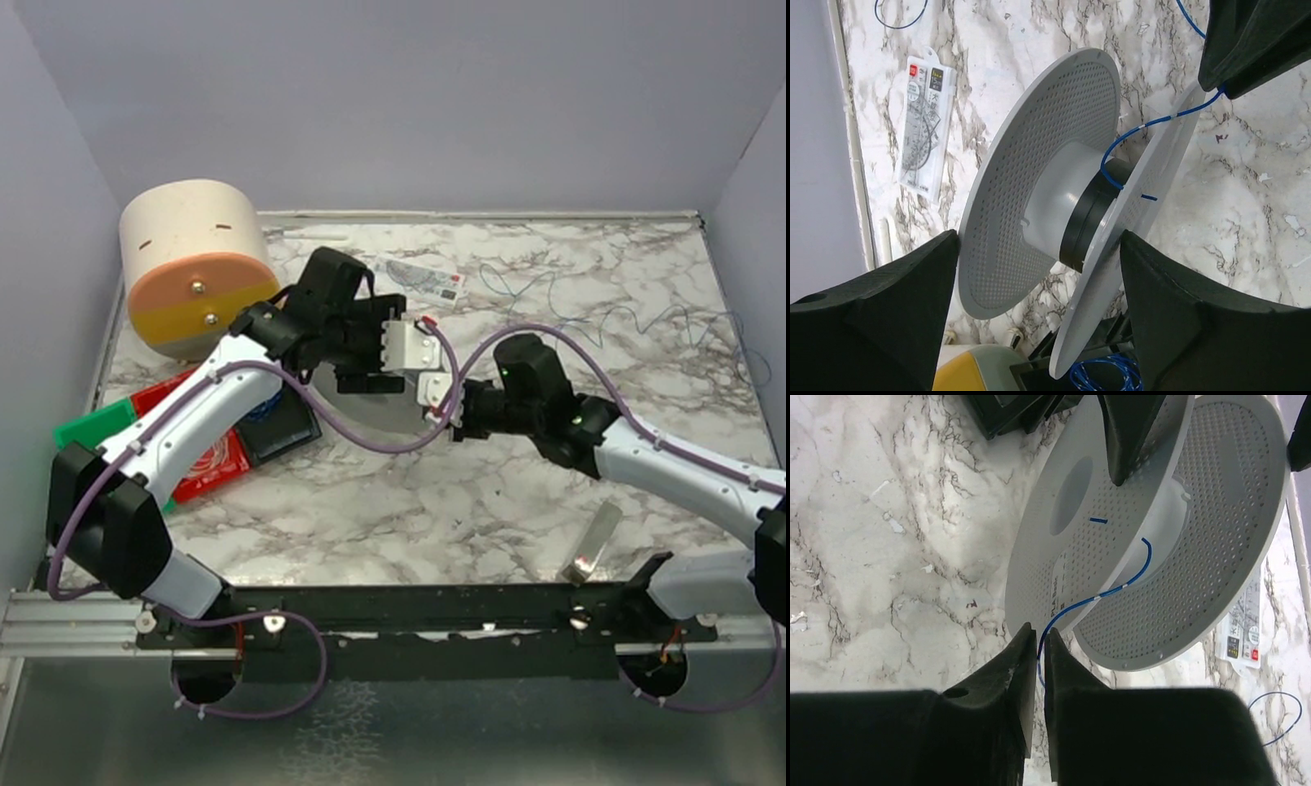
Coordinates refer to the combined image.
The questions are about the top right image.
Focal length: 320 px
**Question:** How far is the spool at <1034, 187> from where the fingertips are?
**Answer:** The Euclidean distance from the gripper fingertips to the spool at <1034, 187> is 0.035m.

